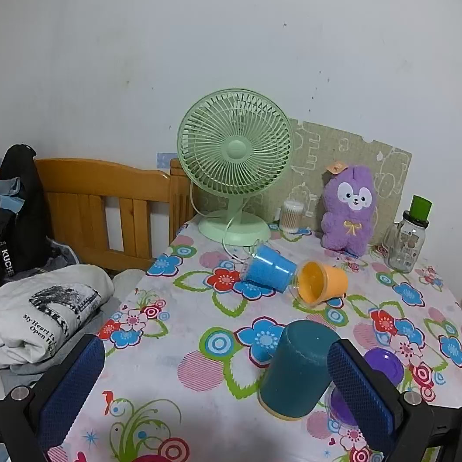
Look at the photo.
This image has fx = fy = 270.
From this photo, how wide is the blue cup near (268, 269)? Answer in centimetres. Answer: around 7.4 centimeters
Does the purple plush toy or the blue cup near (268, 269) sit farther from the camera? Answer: the purple plush toy
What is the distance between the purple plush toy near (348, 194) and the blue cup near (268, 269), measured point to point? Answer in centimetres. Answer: around 31.4 centimeters
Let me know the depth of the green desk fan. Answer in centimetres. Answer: around 43.3 centimeters
